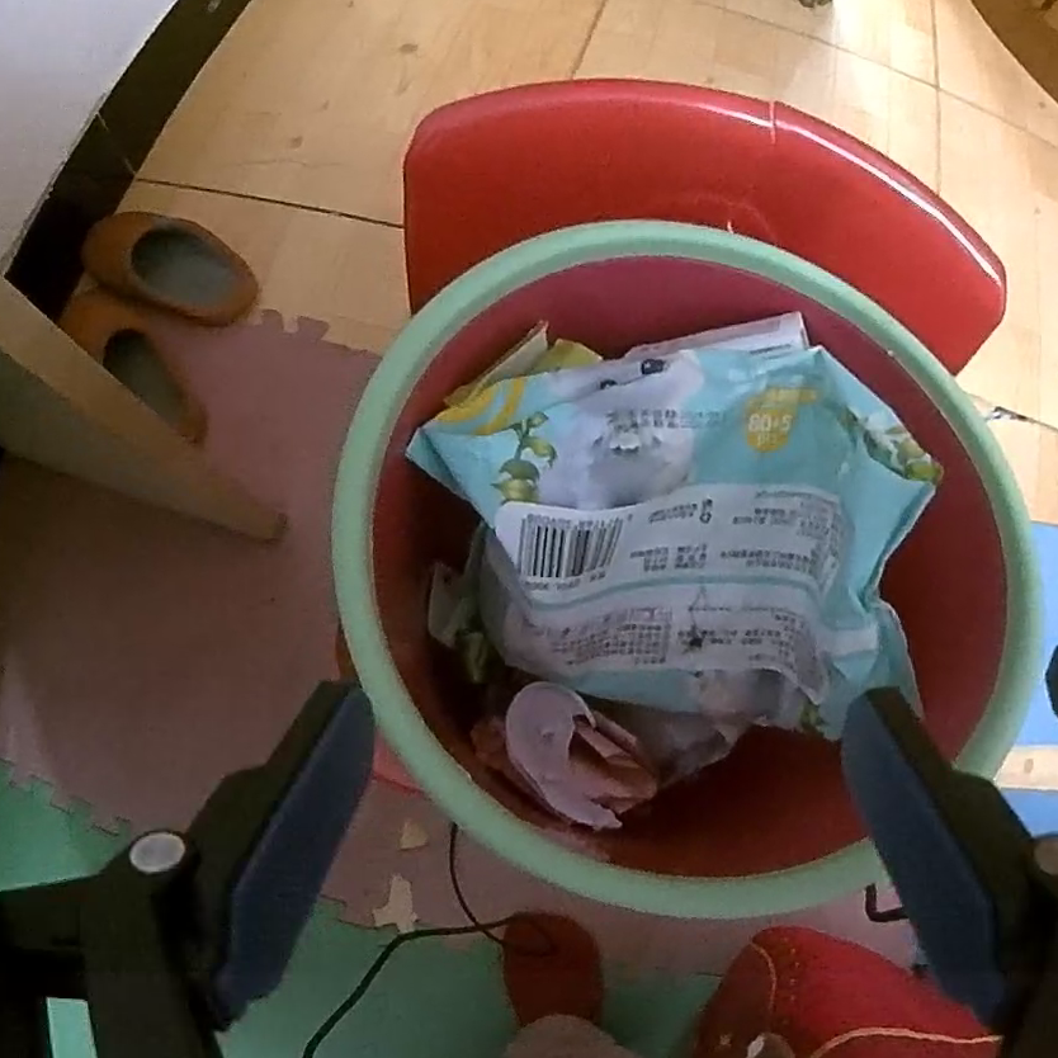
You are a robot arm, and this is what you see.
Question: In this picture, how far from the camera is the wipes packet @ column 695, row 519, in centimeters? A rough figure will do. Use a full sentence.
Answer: The distance between the lens and the wipes packet @ column 695, row 519 is 30 centimeters.

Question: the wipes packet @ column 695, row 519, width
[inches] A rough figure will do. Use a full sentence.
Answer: The true width of the wipes packet @ column 695, row 519 is 6 inches.

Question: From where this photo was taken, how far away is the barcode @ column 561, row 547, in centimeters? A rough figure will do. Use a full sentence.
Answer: The barcode @ column 561, row 547 has a depth from the camera of 27 centimeters.

